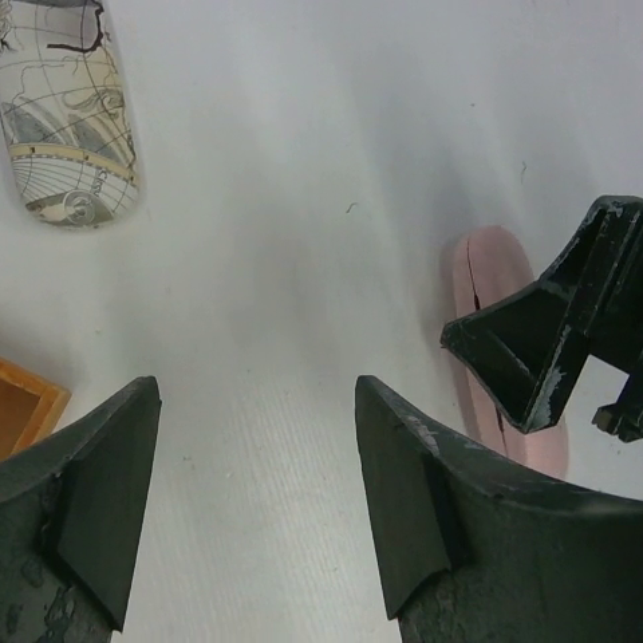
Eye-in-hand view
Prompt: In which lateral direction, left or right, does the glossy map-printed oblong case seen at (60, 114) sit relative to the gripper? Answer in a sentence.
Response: Horizontally, the glossy map-printed oblong case seen at (60, 114) is offset from the gripper to the left.

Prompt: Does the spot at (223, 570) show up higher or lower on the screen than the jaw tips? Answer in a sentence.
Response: In the photo, the spot at (223, 570) appears lower than the jaw tips.

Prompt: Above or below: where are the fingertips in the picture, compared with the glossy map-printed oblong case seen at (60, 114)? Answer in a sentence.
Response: The fingertips appear below the glossy map-printed oblong case seen at (60, 114) in the picture.

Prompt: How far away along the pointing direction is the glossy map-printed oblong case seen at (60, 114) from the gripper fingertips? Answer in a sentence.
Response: Measured along the approach axis, the fingertips are short of the glossy map-printed oblong case seen at (60, 114) by 6.1in.

